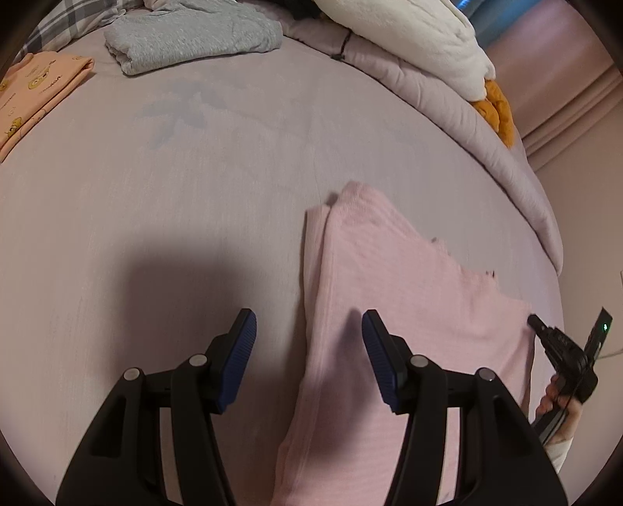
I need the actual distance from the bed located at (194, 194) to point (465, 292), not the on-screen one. ~25.7 cm
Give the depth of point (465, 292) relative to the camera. Close to 20.7 cm.
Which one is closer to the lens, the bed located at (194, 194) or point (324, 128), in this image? It's the bed located at (194, 194).
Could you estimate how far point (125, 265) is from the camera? The camera is 10.5 cm from point (125, 265).
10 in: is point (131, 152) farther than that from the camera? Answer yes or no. No
